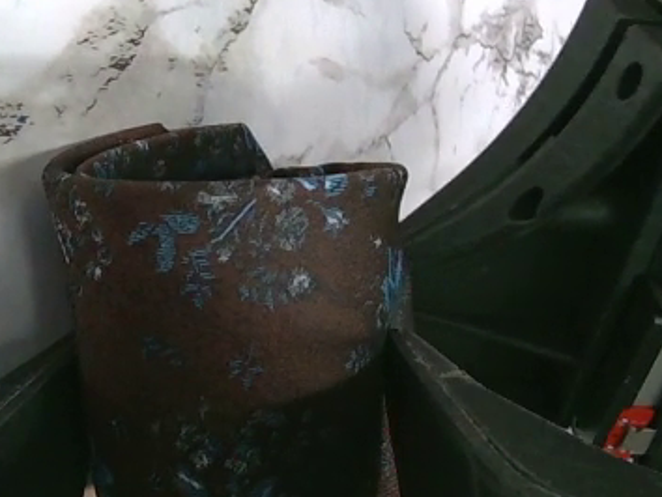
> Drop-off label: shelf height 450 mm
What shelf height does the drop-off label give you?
The label gives a shelf height of 450 mm.
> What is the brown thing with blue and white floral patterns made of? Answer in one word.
Fabric
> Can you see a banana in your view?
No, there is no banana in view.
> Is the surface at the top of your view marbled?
Yes, it is.
